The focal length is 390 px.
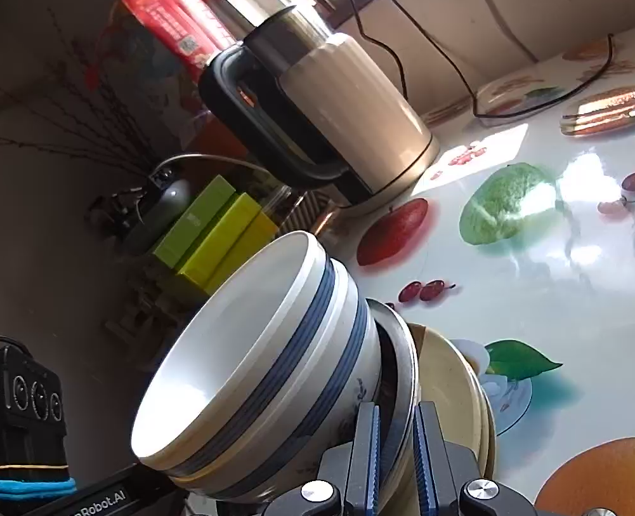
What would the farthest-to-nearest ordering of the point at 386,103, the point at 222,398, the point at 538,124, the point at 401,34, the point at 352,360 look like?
the point at 401,34 > the point at 386,103 > the point at 538,124 > the point at 352,360 > the point at 222,398

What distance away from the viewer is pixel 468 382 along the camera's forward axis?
13.7 cm

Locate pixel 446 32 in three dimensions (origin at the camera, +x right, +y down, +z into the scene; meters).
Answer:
(0.171, -0.341, 0.488)

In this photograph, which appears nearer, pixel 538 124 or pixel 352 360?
pixel 352 360

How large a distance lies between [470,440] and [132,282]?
927mm

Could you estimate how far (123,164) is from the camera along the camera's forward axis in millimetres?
875

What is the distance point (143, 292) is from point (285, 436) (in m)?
0.882

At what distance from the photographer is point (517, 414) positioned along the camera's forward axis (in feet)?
0.474

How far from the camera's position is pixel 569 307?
160mm

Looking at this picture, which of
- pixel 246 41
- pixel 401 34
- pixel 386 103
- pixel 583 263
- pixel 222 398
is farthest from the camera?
pixel 401 34

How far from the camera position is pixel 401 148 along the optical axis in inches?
15.40

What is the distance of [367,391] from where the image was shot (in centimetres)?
12.2

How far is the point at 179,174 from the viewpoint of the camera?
1.962 feet

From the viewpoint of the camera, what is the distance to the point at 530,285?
0.620ft

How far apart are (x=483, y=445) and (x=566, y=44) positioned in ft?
1.760

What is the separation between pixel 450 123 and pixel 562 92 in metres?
0.161

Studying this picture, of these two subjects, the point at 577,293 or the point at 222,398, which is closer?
the point at 222,398

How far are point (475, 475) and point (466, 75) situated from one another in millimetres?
583

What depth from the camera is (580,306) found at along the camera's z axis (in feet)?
0.509

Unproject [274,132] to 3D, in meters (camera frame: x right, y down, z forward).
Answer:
(-0.042, -0.113, 0.342)

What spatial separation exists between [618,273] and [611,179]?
7.9 cm

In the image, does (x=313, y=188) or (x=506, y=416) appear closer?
(x=506, y=416)

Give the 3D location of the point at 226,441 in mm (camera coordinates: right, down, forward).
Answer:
(-27, 50, 99)
